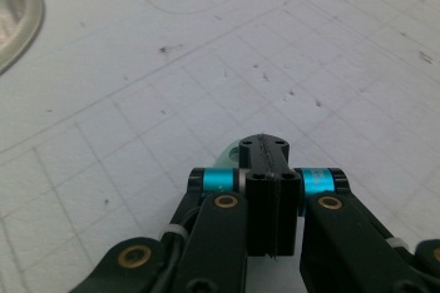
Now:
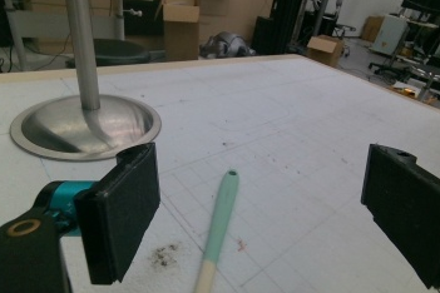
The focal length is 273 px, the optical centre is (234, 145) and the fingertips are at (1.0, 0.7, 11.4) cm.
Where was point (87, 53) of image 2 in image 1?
out of view
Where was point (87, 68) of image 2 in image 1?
out of view
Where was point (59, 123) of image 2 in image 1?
out of view
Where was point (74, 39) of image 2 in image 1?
out of view
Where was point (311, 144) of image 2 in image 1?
[353, 26]
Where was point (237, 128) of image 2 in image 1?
[197, 6]
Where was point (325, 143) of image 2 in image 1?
[384, 19]
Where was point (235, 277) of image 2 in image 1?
out of view
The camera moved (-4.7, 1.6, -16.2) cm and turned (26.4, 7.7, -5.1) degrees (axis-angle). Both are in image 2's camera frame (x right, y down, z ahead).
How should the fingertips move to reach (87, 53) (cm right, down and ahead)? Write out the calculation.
Same point in image 1: out of view, so can't triangulate
Estimated depth ≈ 26.3 cm
Right of the camera ≈ -14.3 cm
Down from the camera ≈ -9.0 cm
From the fingertips = (right, down, depth) - fingertips = (-14.3, -9.0, 26.3) - (1.0, 0.7, 11.4) = (-15.3, -9.7, 14.9) cm
If I closed now, would that point be between the fingertips? no
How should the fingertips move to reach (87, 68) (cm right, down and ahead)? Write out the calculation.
Same point in image 1: out of view, so can't triangulate
Estimated depth ≈ 27.0 cm
Right of the camera ≈ -14.7 cm
Down from the camera ≈ -7.7 cm
From the fingertips = (right, down, depth) - fingertips = (-14.7, -7.7, 27.0) - (1.0, 0.7, 11.4) = (-15.7, -8.4, 15.6) cm
If I closed now, would that point be between the fingertips? no
